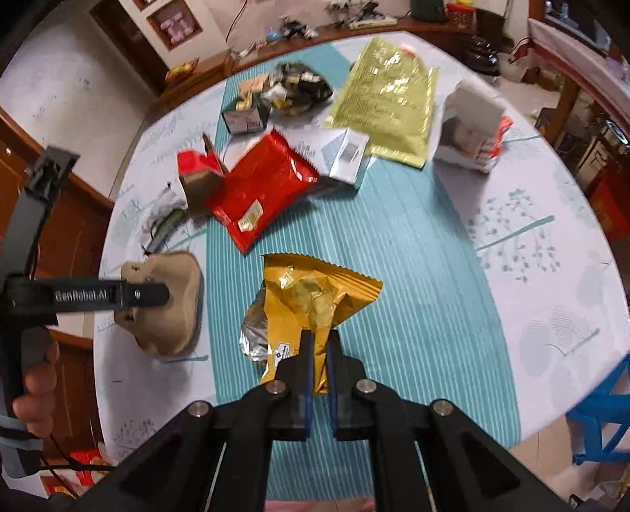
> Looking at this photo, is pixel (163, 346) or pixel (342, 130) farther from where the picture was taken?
pixel (342, 130)
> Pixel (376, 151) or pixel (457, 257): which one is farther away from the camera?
pixel (376, 151)
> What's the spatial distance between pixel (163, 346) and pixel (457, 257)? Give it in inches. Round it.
10 inches
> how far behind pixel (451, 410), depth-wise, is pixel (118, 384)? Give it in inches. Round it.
6 inches
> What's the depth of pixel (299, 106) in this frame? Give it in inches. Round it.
10 inches
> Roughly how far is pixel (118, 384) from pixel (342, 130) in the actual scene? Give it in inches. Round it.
15 inches
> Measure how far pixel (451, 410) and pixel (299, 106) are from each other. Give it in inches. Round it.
12 inches
